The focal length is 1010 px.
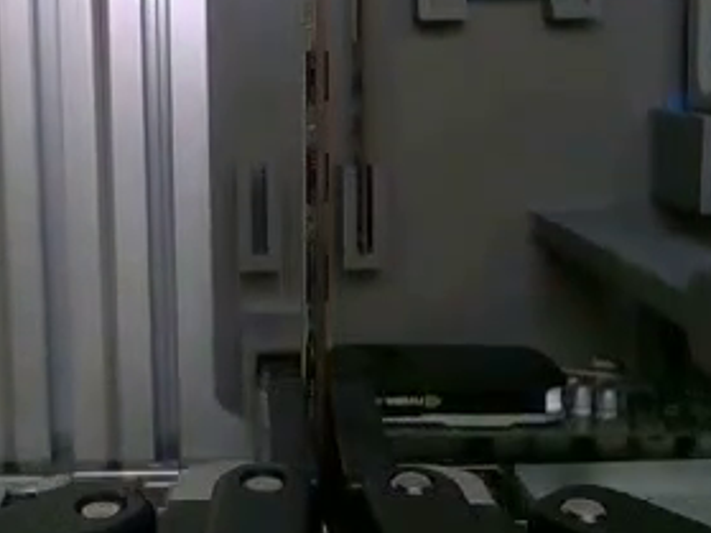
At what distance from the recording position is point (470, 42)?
355 mm

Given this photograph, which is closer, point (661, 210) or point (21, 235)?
point (21, 235)

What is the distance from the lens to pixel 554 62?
36.1cm

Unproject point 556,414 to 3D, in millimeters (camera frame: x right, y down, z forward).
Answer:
(59, 43, 315)

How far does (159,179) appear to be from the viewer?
0.359 metres

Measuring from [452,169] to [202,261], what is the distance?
0.313 feet

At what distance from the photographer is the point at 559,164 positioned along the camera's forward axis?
370 millimetres

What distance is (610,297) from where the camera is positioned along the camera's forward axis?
384mm

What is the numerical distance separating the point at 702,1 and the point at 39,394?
27.1 cm

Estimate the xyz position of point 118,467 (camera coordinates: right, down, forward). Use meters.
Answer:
(-0.087, 0.073, 0.372)

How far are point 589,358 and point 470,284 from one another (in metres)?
0.053

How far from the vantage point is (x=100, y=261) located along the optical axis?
36.0cm

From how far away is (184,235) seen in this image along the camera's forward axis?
36.2cm

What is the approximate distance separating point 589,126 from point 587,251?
63 mm

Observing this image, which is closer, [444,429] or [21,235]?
[444,429]

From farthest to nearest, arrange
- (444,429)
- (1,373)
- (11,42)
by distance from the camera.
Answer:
(1,373), (11,42), (444,429)

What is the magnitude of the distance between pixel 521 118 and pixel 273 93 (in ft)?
0.291

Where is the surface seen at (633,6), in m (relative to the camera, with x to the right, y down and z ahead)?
(0.098, -0.093, 0.361)

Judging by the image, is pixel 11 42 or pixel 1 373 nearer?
pixel 11 42

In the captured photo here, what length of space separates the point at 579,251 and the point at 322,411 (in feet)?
0.640

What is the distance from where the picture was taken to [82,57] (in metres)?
0.344

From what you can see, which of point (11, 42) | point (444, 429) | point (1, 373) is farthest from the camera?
point (1, 373)

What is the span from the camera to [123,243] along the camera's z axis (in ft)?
1.178
